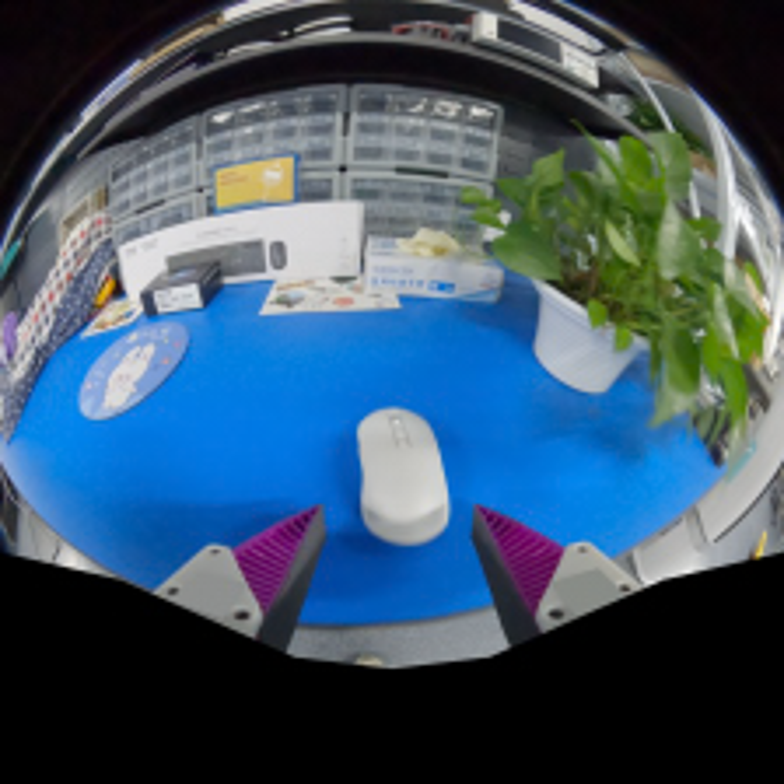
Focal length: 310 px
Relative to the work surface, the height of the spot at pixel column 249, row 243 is seventy-eight millimetres.
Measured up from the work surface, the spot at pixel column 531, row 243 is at one hundred fifty-one millimetres.
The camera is two hundred eleven millimetres above the work surface.
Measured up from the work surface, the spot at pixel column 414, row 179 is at one hundred eighty-three millimetres.
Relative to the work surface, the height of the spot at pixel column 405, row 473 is thirty-five millimetres.
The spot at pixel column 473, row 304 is zero millimetres above the work surface.
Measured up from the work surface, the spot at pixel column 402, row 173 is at one hundred ninety-three millimetres.
